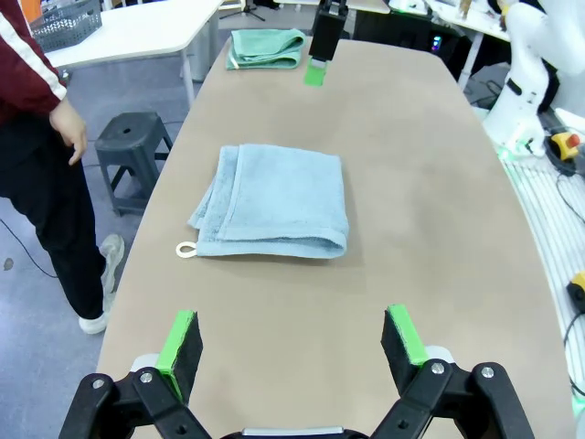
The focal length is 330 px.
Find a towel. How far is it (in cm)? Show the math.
Location: (272, 200)
Edge pixels: (202, 199), (343, 202)
Size in the image = sqrt((343 - 202)^2 + (202 - 199)^2) = 141 px
Physical size ≈ 19.6 cm
Depth = focal length * physical size / size in the image = 330 * 19.6 / 141 = 45.9 cm
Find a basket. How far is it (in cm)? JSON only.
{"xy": [64, 26], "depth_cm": 85.5}
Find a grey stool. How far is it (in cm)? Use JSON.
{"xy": [129, 142], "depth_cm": 122.6}
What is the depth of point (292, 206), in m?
0.450
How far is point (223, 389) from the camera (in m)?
0.307
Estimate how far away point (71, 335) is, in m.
1.149
